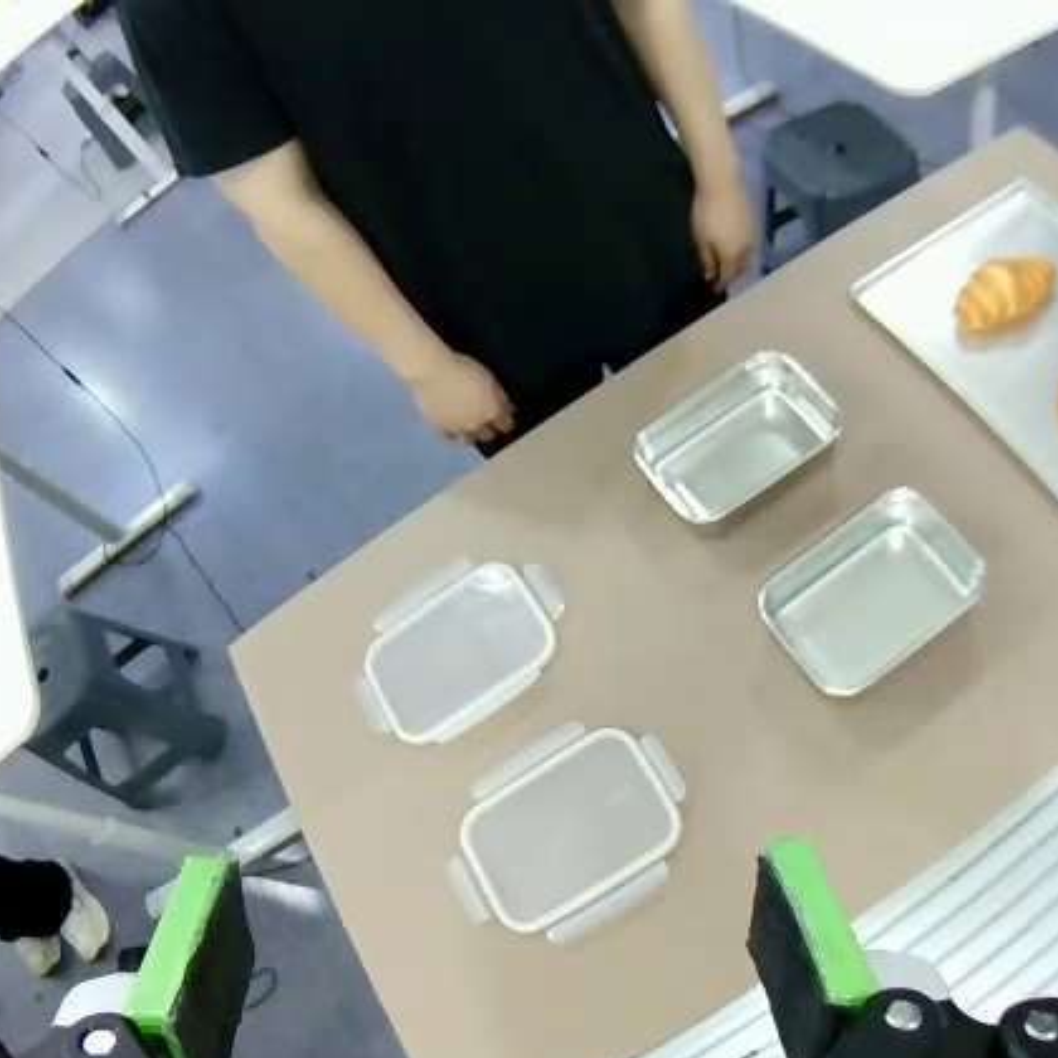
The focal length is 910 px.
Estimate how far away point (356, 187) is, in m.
0.780
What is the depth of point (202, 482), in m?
2.372
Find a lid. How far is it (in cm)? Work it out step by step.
Pixel: (467, 643)
Opposite edges: (368, 708), (553, 586)
Apparent size = √((553 - 368)² + (708 - 586)²) = 222 px
True size ≈ 22.4 cm
Depth = focal length · true size / apparent size = 910 · 22.4 / 222 = 91.8 cm
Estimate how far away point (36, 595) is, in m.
2.457
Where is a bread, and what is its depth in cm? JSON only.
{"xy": [1003, 295], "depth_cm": 80.9}
